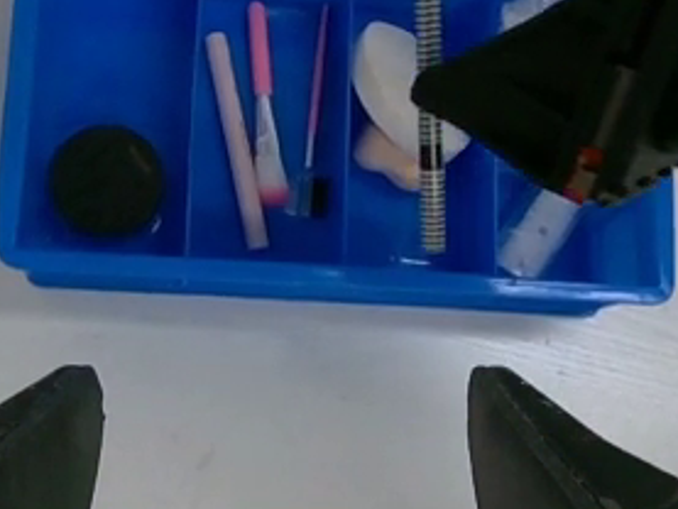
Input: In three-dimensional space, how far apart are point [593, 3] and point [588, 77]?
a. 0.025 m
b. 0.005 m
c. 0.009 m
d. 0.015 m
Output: a.
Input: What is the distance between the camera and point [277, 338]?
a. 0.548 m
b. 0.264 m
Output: a.
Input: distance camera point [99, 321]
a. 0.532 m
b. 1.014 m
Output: a.
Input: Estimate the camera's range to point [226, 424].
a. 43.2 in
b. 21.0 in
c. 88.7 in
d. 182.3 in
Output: b.
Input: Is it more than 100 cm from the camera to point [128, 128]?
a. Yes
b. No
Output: b.
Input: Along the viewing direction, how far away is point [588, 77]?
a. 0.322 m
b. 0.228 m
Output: a.
